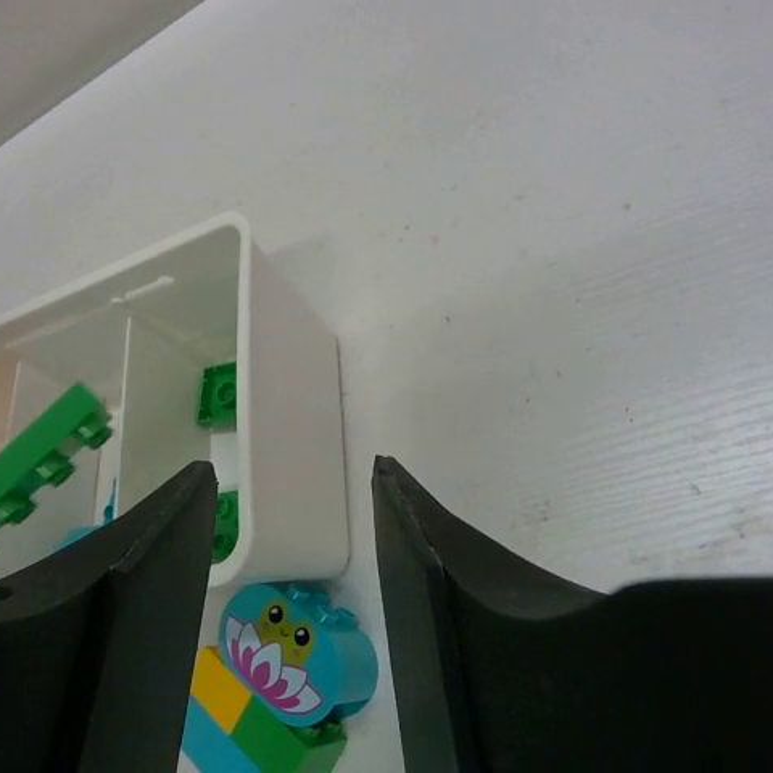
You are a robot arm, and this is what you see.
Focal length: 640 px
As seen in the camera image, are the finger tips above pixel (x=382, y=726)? Yes.
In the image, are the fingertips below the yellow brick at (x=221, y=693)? No.
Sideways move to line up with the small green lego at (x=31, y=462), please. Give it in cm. 7.5 cm to the left.
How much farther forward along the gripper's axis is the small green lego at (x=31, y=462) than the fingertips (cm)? 1.9 cm.
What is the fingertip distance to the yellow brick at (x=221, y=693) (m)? 0.152 m.
